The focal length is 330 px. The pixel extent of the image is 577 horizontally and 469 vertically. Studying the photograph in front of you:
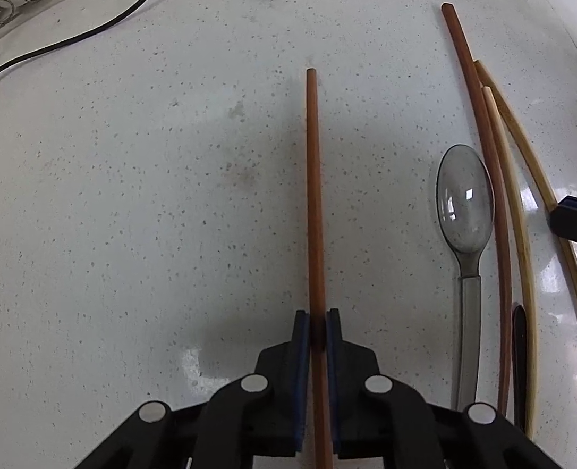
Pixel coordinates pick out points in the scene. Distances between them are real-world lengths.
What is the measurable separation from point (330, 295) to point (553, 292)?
5.12 inches

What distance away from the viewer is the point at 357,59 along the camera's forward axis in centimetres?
14.9

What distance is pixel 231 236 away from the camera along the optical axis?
0.443 ft

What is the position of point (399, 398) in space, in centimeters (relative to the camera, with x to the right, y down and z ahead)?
(2.6, 3.9, 6.8)

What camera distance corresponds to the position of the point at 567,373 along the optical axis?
13.0cm

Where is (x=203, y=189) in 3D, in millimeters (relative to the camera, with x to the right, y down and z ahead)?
(-37, -19, 137)

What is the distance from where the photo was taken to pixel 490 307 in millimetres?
134

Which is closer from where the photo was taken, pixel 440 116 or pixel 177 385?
pixel 177 385

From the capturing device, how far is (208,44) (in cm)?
14.7

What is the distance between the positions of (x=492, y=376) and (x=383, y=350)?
0.065 meters

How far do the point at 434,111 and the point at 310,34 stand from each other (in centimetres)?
7.7

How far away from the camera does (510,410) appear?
12.7 cm

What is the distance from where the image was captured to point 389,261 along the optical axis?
0.136 m

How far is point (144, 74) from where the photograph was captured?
14.4 centimetres

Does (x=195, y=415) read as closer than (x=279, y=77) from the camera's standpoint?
Yes

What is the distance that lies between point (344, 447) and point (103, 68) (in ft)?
0.657

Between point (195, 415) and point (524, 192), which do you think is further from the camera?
point (524, 192)
